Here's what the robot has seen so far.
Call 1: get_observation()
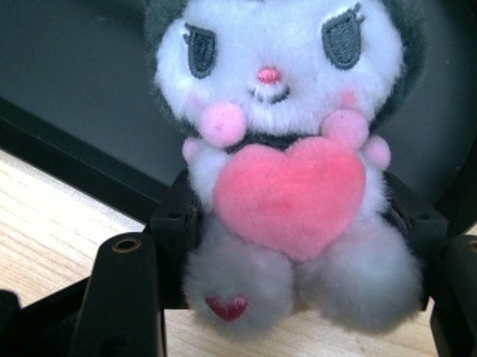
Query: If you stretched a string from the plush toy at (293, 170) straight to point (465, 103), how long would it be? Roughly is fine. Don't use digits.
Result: four inches
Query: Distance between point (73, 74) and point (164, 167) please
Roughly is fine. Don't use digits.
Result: two inches
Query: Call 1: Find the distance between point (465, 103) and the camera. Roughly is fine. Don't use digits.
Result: five inches
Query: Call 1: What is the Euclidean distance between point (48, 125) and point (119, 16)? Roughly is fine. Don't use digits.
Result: two inches
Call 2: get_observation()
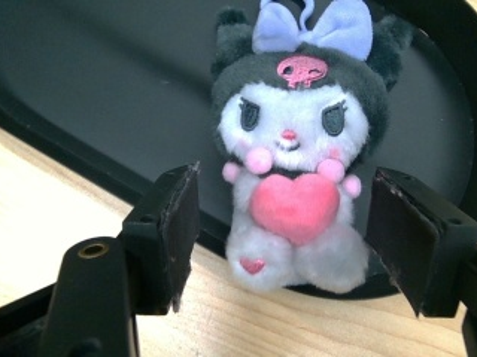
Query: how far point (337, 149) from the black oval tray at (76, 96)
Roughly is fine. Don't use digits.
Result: five inches
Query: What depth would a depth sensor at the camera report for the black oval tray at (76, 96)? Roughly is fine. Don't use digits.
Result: seven inches
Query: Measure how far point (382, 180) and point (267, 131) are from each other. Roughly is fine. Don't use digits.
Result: two inches
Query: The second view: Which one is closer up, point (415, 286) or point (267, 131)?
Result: point (415, 286)
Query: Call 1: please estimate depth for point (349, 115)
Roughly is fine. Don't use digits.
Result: three inches
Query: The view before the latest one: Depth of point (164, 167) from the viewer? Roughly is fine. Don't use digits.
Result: five inches
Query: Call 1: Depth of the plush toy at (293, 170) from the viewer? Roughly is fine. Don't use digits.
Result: three inches
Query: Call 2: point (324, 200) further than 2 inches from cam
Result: yes
